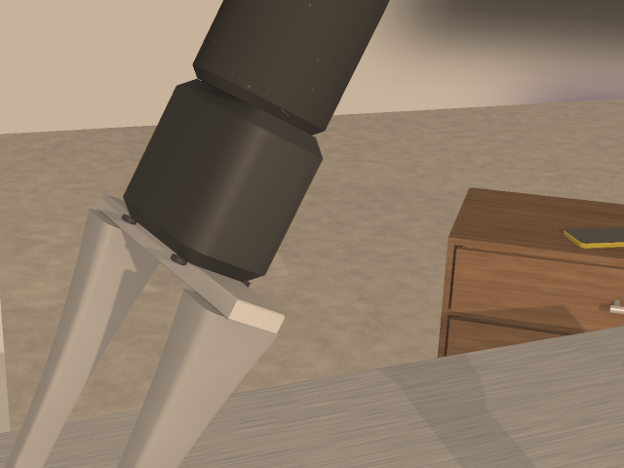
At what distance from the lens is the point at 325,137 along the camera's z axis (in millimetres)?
4579

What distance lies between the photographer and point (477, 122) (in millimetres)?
5030

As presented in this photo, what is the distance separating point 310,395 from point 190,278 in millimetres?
738

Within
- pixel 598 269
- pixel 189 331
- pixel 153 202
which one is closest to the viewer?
pixel 189 331

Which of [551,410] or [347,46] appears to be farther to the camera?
[551,410]

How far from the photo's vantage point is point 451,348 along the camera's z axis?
1.524 m

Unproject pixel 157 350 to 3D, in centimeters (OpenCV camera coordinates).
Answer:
(-38.6, 29.1, 240.3)

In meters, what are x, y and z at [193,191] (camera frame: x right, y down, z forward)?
(-0.033, -0.012, 0.267)

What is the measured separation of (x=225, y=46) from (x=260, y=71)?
0.043 feet

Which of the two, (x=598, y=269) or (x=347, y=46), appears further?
(x=598, y=269)

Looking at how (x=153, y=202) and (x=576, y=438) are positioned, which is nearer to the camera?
(x=153, y=202)

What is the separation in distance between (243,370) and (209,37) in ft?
0.312

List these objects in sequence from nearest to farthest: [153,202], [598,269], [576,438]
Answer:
[153,202] < [576,438] < [598,269]

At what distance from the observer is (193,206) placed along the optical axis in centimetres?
26.5

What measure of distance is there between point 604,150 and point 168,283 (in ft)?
8.393

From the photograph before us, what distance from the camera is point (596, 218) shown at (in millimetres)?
1597

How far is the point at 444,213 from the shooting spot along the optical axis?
354.9 centimetres

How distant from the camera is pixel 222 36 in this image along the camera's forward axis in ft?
0.884

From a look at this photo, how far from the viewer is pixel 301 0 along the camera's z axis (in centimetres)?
26.2

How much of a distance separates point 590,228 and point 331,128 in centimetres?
331.3

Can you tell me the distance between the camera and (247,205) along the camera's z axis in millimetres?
266

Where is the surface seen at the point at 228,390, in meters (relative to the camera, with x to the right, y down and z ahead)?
(-0.023, 0.043, 0.266)

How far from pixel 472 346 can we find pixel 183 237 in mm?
1294
